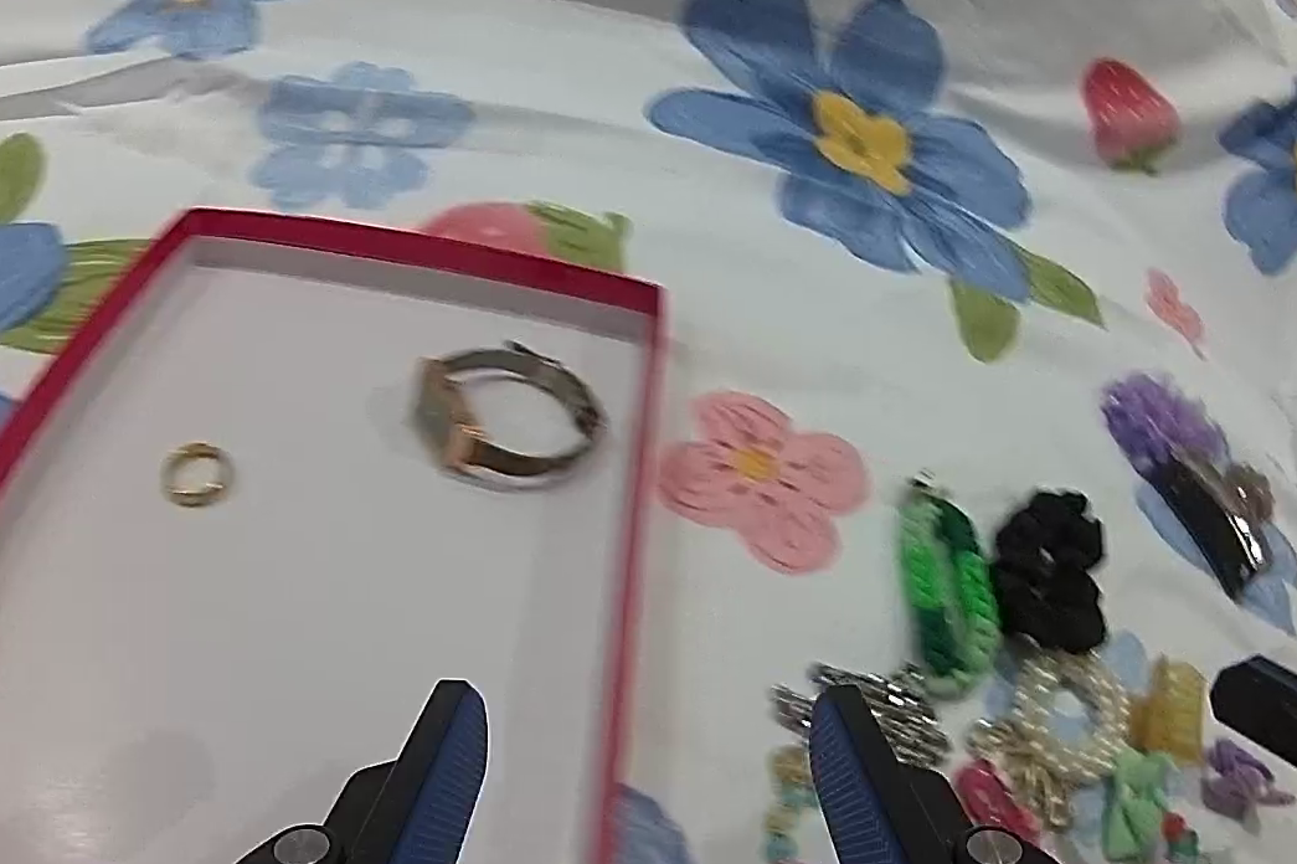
Tell me how wide the watch is. Roughly is fine.
~0.07 m
I'd like the distance from the camera to the black scrunchie. Roughly is fine.
~0.27 m
Estimate the distance from the camera to the watch. Roughly is fine.
~0.24 m
